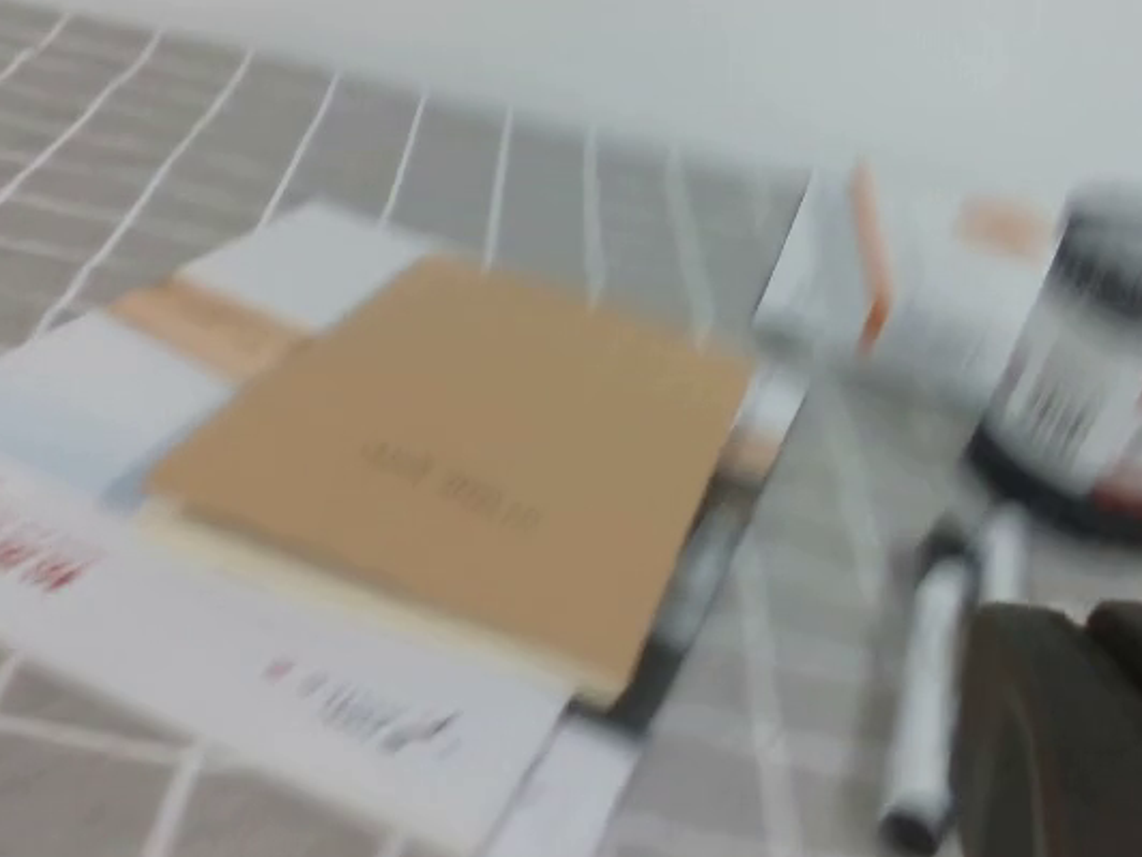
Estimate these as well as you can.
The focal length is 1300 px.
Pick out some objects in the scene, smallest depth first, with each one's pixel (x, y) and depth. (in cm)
brown notebook: [522, 462]; 41.9 cm
white orange box: [924, 280]; 63.1 cm

